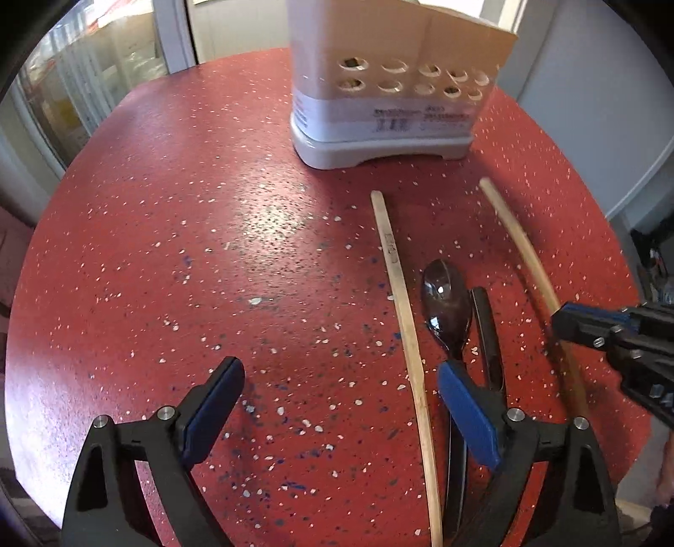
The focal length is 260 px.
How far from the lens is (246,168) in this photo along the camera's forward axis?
0.17 meters

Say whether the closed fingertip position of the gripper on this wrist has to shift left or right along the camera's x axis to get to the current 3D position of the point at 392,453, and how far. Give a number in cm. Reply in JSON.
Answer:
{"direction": "right", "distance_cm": 2.6}

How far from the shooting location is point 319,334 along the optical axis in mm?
129

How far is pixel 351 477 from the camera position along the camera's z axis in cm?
10.0

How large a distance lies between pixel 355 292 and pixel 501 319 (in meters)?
0.09

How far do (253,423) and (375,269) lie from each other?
0.10 metres

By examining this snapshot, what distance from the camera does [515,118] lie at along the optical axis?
10.30 inches

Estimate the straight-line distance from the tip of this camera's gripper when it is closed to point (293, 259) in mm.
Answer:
58

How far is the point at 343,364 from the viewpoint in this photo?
0.12m

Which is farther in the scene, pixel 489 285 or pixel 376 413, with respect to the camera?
pixel 489 285

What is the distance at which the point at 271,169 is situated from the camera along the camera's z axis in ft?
0.57

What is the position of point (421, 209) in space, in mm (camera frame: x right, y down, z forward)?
(55, -53, 166)

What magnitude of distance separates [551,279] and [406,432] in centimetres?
15.7

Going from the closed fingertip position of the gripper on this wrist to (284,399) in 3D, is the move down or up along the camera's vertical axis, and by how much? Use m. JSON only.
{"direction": "down", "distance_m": 0.019}

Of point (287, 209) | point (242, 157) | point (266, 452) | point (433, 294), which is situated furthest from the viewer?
point (242, 157)

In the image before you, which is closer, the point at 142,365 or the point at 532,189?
the point at 142,365

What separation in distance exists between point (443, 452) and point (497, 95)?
51.1 centimetres

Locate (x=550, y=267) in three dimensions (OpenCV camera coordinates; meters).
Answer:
(0.166, -0.015, 0.156)

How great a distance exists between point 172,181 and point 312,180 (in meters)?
0.12

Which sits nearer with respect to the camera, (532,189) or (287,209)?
(287,209)

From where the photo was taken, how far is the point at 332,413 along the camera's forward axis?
0.11 m

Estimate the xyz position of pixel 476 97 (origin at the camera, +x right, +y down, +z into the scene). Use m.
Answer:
(0.102, -0.142, 0.136)

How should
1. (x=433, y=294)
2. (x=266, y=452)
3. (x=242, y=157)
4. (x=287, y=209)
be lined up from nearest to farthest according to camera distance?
(x=266, y=452)
(x=433, y=294)
(x=287, y=209)
(x=242, y=157)

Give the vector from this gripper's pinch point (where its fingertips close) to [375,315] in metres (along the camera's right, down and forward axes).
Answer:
(0.019, -0.020, 0.004)

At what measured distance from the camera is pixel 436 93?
128mm

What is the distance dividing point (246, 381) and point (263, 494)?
0.199 feet

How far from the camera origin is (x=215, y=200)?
0.16 metres
